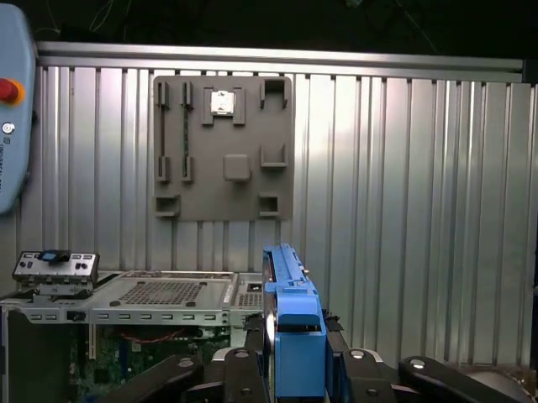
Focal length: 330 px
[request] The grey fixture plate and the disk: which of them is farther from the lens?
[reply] It's the grey fixture plate.
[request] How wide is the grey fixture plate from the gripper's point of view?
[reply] About 205 millimetres, judging by the image.
